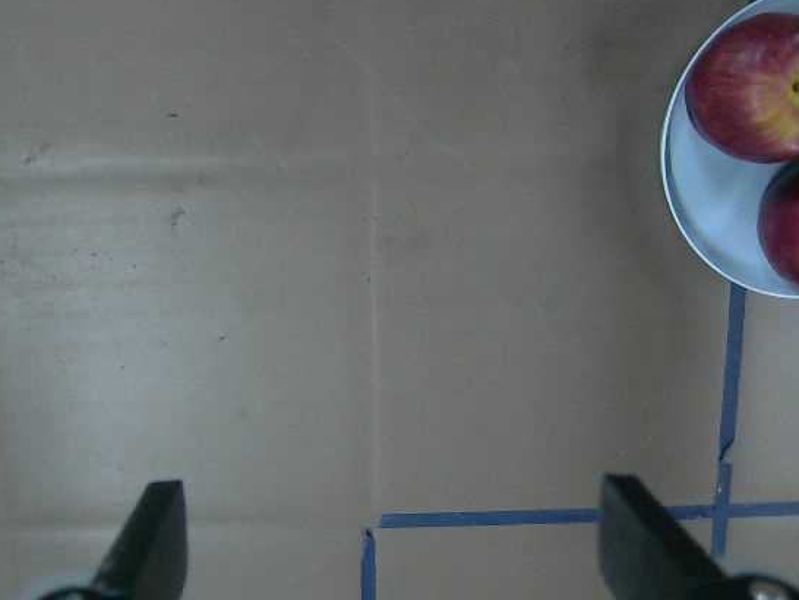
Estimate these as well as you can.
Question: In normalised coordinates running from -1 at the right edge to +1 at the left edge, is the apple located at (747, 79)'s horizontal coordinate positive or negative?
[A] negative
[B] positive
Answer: A

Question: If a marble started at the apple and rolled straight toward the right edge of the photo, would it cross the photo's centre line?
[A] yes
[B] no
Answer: B

